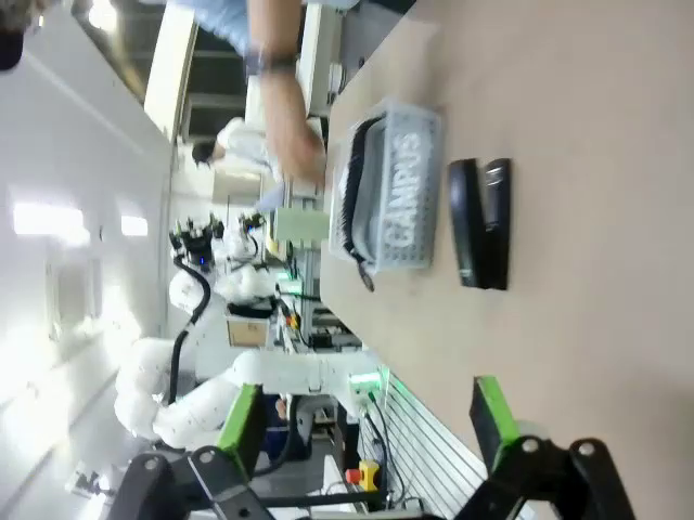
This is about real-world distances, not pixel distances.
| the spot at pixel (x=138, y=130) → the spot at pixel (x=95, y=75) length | 1.20 metres. |
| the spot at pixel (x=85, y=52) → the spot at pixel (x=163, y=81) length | 2.65 metres. |
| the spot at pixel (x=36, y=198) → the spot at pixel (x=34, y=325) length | 0.86 metres. |
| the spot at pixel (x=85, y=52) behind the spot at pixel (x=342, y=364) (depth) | 1.37 metres. |
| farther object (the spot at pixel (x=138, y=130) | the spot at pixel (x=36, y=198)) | The spot at pixel (x=138, y=130). |
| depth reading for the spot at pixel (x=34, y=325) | 2.03 metres. |
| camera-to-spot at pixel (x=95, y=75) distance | 2.66 metres. |
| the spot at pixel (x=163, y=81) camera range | 4.81 metres. |
